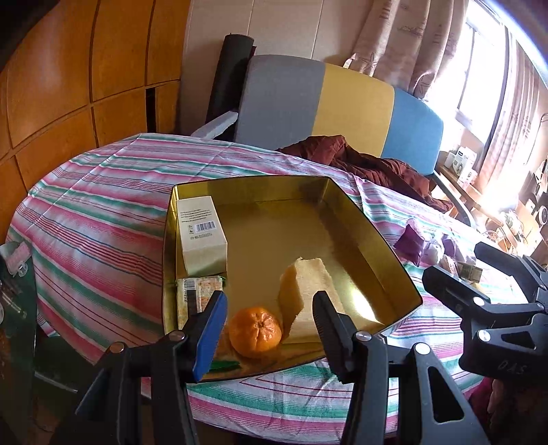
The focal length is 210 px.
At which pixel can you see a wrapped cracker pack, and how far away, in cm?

(195, 298), 20.2 centimetres

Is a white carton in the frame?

Yes

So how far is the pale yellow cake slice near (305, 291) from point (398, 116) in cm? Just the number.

110.8

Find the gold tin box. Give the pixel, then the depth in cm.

(373, 236), 28.2 centimetres

